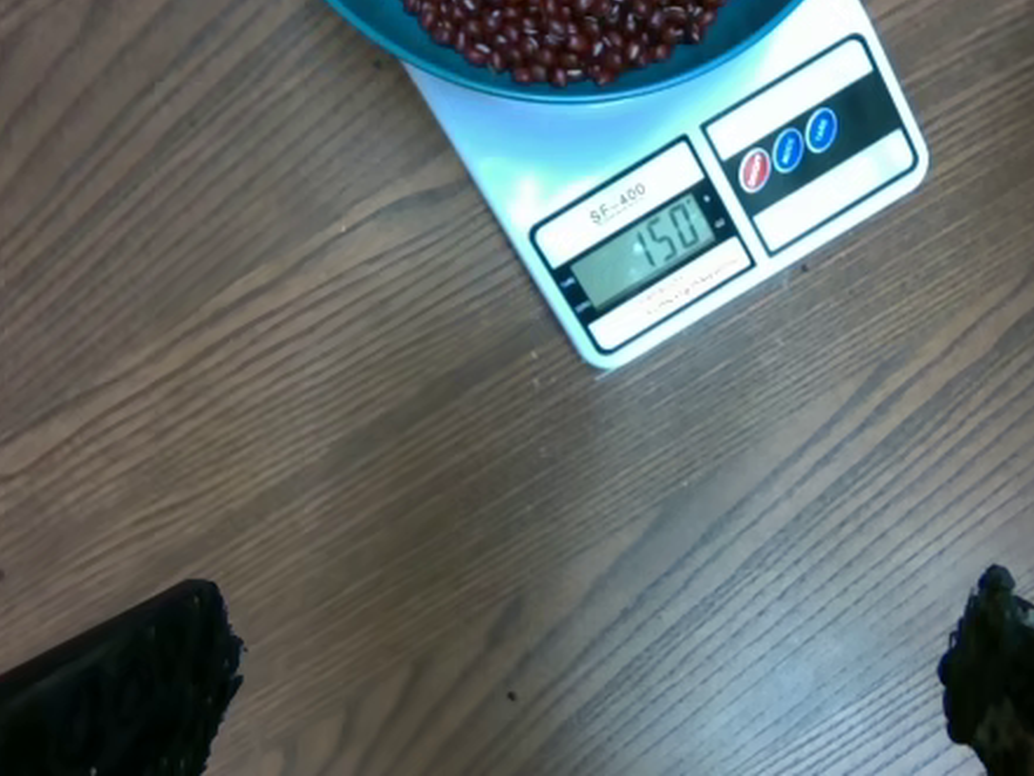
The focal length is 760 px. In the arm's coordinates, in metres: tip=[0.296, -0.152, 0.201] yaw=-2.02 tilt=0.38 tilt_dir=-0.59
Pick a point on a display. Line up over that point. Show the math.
Display: at (652, 240)
Spot straight below the gripper: (574, 399)
Offset right in the picture ≈ 0.029 m
Offset up in the picture ≈ 0.063 m
Picture right, in the arm's axes = (cos(yaw), sin(yaw)) = (cos(-2.02), sin(-2.02)) = (-0.434, -0.901)
Picture up, in the arm's axes = (-sin(yaw), cos(yaw)) = (0.901, -0.434)
Move = offset right × picture right + offset up × picture up = 0.029 × (-0.434, -0.901) + 0.063 × (0.901, -0.434) = (0.044, -0.053) m
New position = tip + move = (0.296, -0.152) + (0.044, -0.053) = (0.340, -0.205) m
Distance to move = √(0.044² + (-0.053)²) = 0.069 m
Lined up to begin with (within 0.02 m)? 0.069 ≥ 0.02, so no
